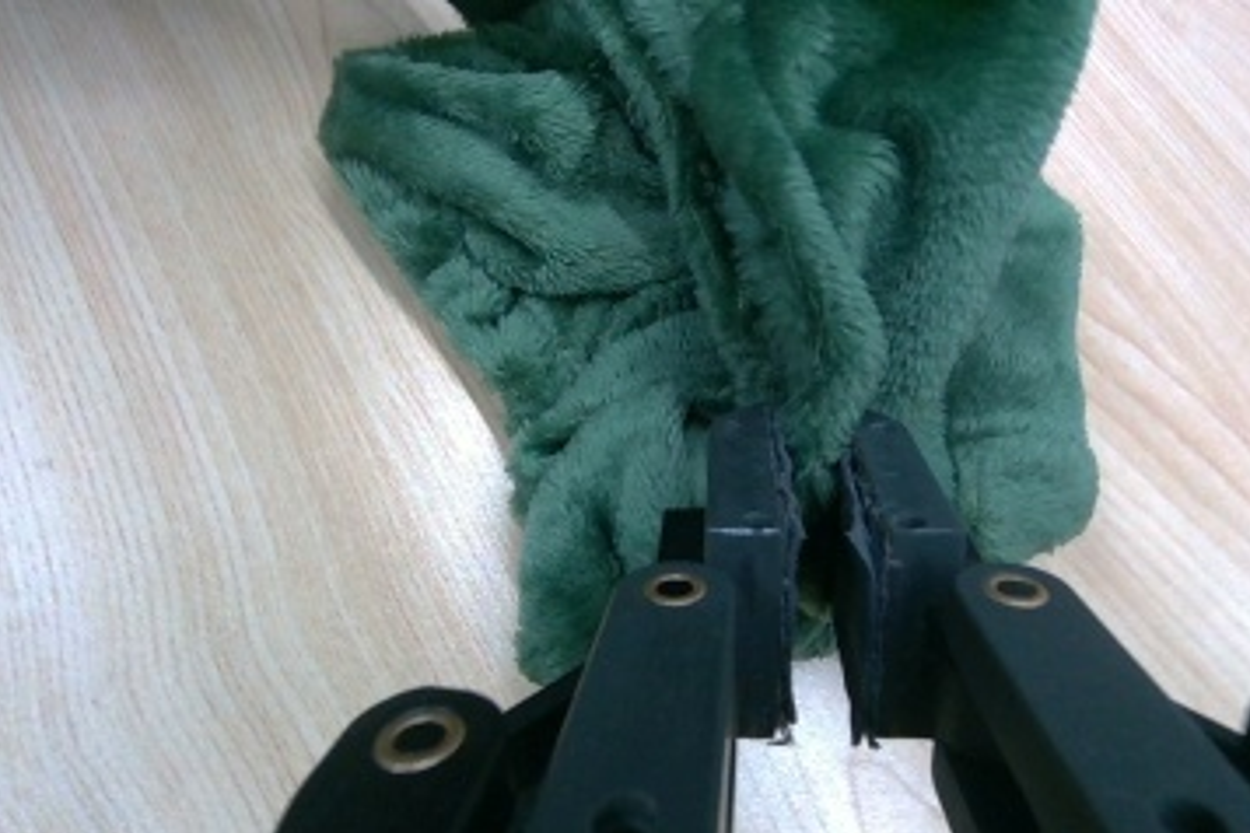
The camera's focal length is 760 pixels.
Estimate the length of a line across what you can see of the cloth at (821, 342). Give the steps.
True size ≈ 11.5 cm
Edge pixels: (453, 342), (1073, 342)
Size in the image = 1073 − 453 = 620 px
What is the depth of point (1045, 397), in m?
0.125
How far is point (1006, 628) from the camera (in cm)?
6.2
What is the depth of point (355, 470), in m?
0.146
